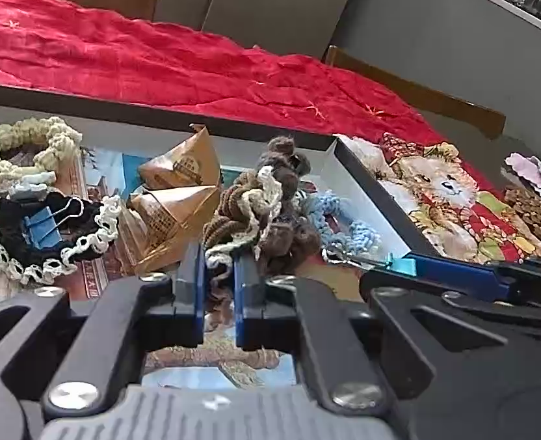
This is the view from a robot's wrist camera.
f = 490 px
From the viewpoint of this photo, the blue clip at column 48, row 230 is 21.9 cm away.
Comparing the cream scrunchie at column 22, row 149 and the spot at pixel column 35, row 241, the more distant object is the cream scrunchie at column 22, row 149.
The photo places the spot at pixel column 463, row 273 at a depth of 22.5 cm.
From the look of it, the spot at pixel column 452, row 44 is 122.8 cm from the camera.
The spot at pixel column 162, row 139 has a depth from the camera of 33.0 cm.
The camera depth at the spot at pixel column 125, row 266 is 24.5 cm.
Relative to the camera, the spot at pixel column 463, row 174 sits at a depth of 56.8 cm.
